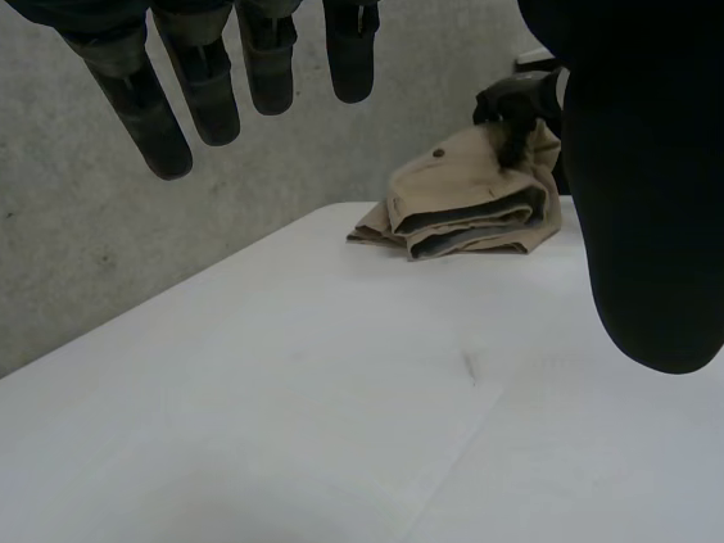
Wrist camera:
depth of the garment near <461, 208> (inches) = 23.1
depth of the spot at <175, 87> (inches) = 28.5
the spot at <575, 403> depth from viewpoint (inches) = 13.0
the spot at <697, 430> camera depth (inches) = 11.3
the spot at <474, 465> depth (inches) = 11.8
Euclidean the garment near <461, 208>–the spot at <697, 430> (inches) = 13.9
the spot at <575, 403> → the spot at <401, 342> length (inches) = 6.4
